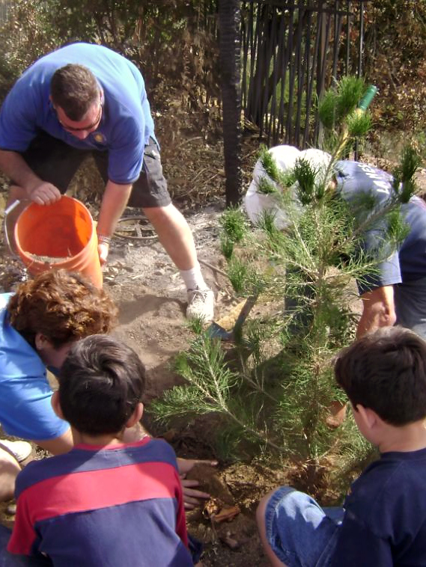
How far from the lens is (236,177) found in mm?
4230

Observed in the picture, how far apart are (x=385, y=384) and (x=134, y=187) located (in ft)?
6.59

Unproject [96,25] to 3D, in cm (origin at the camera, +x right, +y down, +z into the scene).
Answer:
(-93, -206, 466)

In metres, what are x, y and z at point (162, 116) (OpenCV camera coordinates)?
(-0.43, -1.41, 4.92)

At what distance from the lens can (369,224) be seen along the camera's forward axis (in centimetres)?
184

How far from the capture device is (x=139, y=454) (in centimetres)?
156

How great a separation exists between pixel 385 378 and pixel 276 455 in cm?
84

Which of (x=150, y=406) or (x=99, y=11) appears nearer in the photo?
(x=150, y=406)

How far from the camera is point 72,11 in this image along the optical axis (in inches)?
181

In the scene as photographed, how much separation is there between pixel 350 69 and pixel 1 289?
3.59 meters

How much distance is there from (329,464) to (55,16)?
4077mm

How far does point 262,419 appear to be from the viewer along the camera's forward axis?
7.81ft

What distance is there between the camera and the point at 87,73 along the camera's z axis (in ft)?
8.03

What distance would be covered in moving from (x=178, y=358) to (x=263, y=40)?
3577mm

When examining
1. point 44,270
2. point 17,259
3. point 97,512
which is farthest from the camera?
point 17,259

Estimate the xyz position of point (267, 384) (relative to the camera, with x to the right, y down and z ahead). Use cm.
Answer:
(21, 40, 229)

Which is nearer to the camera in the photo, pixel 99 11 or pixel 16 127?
pixel 16 127

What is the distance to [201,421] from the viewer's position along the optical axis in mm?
2832

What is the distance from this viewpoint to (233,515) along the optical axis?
7.64ft

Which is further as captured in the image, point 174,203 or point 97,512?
point 174,203

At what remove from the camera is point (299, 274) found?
1949 millimetres

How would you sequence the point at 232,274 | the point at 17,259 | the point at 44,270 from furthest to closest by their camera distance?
the point at 17,259
the point at 44,270
the point at 232,274

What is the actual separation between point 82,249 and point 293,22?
3.24m
